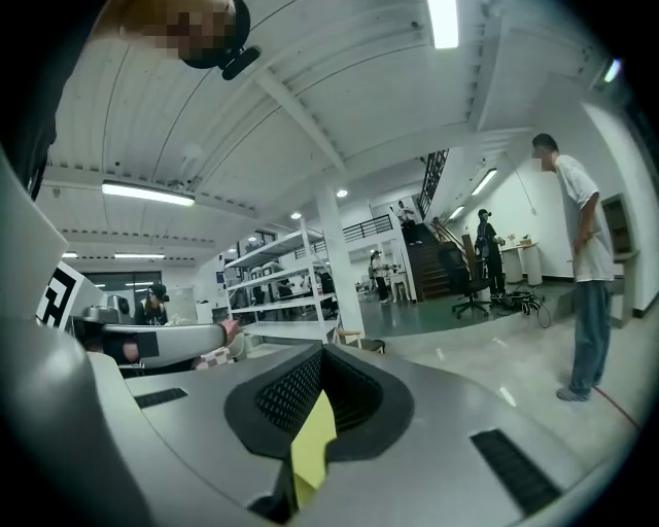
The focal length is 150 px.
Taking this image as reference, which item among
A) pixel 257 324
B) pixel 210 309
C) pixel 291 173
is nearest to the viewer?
pixel 291 173

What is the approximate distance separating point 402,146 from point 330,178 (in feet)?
3.575

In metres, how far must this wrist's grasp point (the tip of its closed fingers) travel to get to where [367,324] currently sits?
2.723

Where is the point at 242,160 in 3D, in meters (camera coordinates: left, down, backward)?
(1.030, -1.291, -1.525)

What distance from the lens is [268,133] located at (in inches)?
50.26

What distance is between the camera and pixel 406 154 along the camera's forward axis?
164.4 cm

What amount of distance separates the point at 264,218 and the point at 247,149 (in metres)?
1.337

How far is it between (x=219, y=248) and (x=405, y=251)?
4452mm

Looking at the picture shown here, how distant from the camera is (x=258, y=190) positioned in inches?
86.65

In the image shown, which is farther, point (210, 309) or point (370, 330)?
point (210, 309)

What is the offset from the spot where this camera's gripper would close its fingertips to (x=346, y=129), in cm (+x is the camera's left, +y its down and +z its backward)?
(-22.4, -161.8, -131.3)

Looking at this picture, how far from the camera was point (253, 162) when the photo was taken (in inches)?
63.59

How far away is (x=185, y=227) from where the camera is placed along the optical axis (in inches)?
96.28

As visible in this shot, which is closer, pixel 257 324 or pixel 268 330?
pixel 268 330

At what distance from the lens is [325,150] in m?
1.544

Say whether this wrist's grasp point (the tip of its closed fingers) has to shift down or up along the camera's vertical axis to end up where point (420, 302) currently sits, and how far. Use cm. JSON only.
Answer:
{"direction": "down", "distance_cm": 73.3}

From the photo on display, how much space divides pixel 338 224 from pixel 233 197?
174.4 centimetres

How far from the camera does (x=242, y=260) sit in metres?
2.271

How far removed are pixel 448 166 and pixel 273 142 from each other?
3154 mm

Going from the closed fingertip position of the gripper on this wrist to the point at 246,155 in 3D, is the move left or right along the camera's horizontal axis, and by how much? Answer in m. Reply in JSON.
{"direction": "left", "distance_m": 0.949}

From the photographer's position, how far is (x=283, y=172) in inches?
76.95

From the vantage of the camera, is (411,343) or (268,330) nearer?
(411,343)

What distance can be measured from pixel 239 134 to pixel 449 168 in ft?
11.636

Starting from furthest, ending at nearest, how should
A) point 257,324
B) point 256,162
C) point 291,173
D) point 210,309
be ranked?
point 210,309 → point 257,324 → point 291,173 → point 256,162

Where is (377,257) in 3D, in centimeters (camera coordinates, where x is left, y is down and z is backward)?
(-136.1, -22.8, -410.2)

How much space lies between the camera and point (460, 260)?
74.61 inches

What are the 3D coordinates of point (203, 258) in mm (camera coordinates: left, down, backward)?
(3704, -221, -3905)
